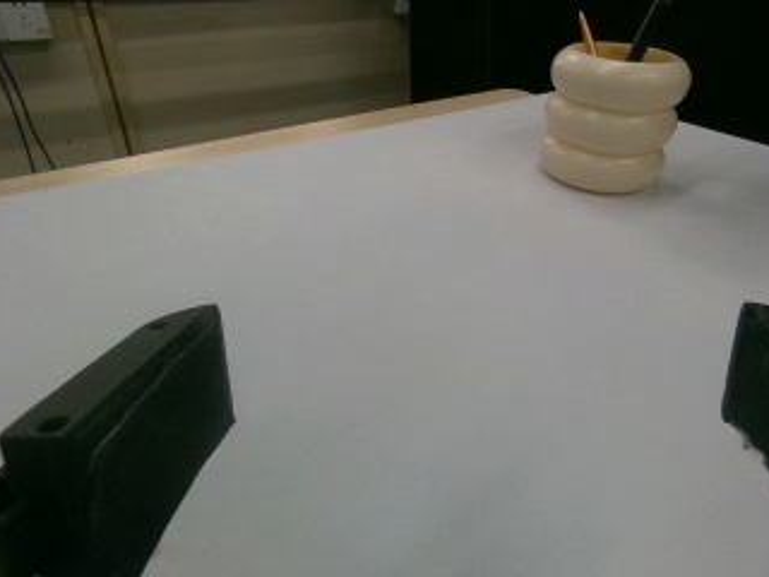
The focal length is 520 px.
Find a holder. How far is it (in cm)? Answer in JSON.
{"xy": [616, 119], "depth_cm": 38.0}
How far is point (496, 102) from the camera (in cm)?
68.2
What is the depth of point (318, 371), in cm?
23.6
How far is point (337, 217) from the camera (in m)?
0.36
